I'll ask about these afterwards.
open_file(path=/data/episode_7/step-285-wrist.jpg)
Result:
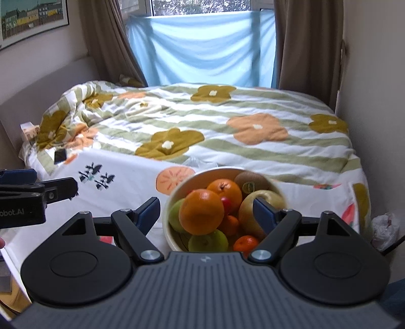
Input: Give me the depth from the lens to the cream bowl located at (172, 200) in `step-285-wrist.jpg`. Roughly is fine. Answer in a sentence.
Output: From where the picture was taken, the cream bowl located at (172, 200) in `step-285-wrist.jpg` is about 0.30 metres away.
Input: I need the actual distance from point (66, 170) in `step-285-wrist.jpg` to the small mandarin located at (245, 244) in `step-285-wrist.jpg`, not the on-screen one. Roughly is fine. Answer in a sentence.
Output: Point (66, 170) in `step-285-wrist.jpg` and the small mandarin located at (245, 244) in `step-285-wrist.jpg` sit about 0.49 metres from each other.
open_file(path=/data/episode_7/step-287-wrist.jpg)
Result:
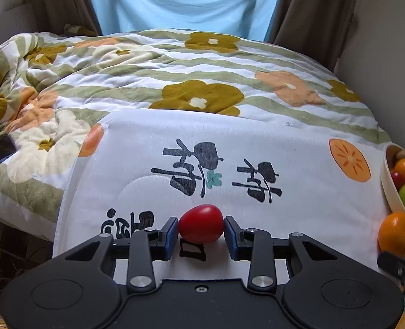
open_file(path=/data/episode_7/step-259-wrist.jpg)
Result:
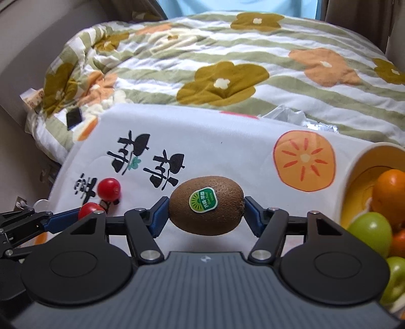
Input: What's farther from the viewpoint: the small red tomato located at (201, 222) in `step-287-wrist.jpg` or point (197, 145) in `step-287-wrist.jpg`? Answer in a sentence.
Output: Of the small red tomato located at (201, 222) in `step-287-wrist.jpg` and point (197, 145) in `step-287-wrist.jpg`, the one with the larger depth is point (197, 145) in `step-287-wrist.jpg`.
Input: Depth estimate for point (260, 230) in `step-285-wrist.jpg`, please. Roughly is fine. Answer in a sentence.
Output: The range from the camera to point (260, 230) in `step-285-wrist.jpg` is 0.23 metres.
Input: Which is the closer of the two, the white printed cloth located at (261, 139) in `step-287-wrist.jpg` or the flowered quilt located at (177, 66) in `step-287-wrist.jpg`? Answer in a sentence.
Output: Depth-wise, of the white printed cloth located at (261, 139) in `step-287-wrist.jpg` and the flowered quilt located at (177, 66) in `step-287-wrist.jpg`, the nearer is the white printed cloth.
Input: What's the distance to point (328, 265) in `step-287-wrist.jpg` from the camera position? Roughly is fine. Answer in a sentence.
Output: Point (328, 265) in `step-287-wrist.jpg` lies at roughly 0.06 metres from the camera.
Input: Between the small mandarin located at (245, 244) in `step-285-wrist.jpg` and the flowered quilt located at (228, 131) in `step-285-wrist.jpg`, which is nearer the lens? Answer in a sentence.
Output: In the comparison between the flowered quilt located at (228, 131) in `step-285-wrist.jpg` and the small mandarin located at (245, 244) in `step-285-wrist.jpg`, the closer to the camera is the small mandarin.
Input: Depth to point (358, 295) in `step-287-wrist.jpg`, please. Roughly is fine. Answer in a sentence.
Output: From the lens, point (358, 295) in `step-287-wrist.jpg` is about 0.04 metres away.
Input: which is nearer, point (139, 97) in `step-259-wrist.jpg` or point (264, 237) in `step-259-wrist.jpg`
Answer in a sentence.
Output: Looking at point (139, 97) in `step-259-wrist.jpg` and point (264, 237) in `step-259-wrist.jpg`, the camera sits closer to point (264, 237) in `step-259-wrist.jpg`.
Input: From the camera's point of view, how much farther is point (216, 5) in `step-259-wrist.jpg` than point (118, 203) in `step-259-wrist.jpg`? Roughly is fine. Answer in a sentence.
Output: The depth offset of point (216, 5) in `step-259-wrist.jpg` relative to point (118, 203) in `step-259-wrist.jpg` is 0.84 metres.
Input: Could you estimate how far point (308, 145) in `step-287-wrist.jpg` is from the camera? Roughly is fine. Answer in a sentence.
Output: The range from the camera to point (308, 145) in `step-287-wrist.jpg` is 0.25 metres.
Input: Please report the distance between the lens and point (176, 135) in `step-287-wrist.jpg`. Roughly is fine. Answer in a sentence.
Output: Point (176, 135) in `step-287-wrist.jpg` sits 0.23 metres from the camera.
